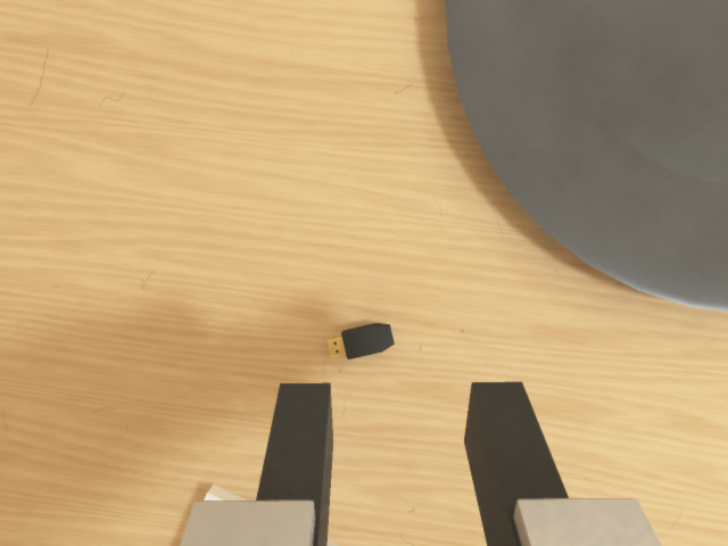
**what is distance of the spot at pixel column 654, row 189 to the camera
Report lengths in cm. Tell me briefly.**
About 20.8 cm.

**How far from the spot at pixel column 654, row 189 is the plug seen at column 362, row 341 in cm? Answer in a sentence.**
That's roughly 13.7 cm.

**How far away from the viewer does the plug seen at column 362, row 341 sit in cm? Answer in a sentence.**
That's 21.4 cm.

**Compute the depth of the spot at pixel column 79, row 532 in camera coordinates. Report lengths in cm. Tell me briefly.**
Depth: 22.9 cm.

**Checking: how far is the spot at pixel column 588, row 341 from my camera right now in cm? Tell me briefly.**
21.8 cm.

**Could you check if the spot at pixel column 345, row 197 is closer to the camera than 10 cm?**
No

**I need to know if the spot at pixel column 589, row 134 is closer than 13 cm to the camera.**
No

